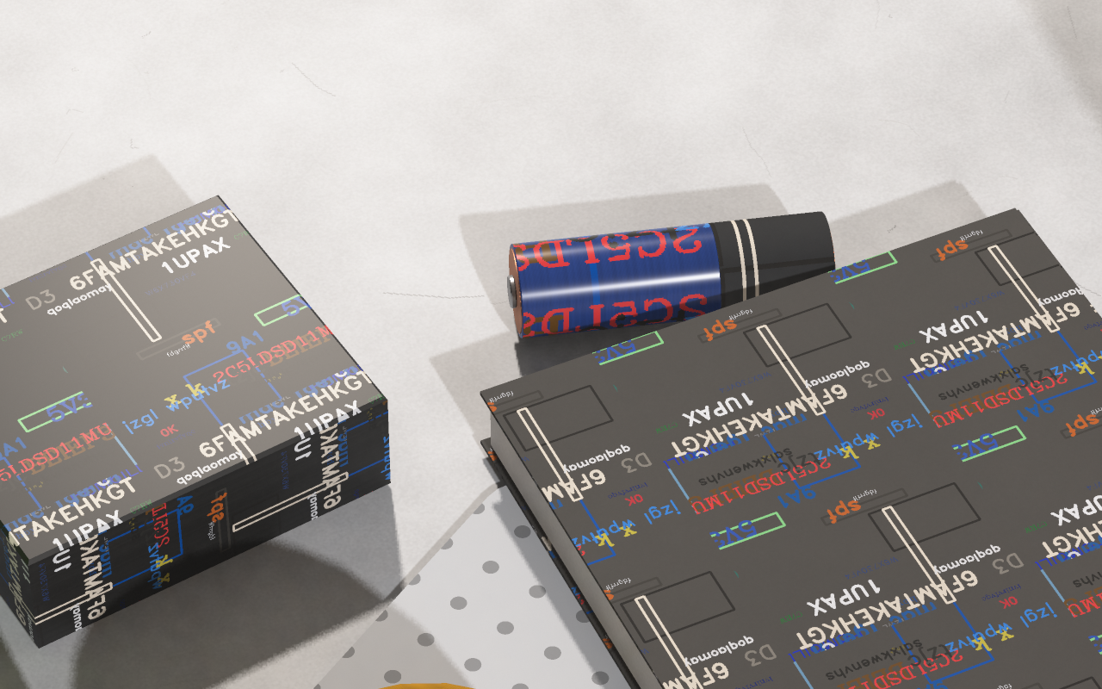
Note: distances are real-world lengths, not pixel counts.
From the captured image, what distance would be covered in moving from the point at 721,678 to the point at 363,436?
98mm

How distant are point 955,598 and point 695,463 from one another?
0.06 metres

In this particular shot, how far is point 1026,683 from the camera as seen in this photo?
0.85 meters

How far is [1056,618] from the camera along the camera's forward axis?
2.832ft

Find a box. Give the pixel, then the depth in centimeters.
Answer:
(167, 418), 88.7 centimeters

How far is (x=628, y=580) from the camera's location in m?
0.87

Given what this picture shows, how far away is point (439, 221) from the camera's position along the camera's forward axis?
0.97 m

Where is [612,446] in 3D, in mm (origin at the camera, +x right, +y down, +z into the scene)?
(13, 21, 895)

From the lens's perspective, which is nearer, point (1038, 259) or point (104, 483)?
point (104, 483)

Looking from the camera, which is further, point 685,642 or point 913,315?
point 913,315

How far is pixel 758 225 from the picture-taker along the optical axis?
937 mm

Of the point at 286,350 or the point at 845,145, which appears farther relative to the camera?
the point at 845,145

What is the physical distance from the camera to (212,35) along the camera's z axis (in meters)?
1.01

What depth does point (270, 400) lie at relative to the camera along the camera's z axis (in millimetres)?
891

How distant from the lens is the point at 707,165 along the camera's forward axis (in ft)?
3.21

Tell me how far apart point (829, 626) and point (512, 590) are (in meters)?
0.07

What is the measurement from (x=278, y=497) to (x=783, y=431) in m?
0.11

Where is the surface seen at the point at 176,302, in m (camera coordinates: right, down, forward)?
(-0.080, -0.009, 0.910)
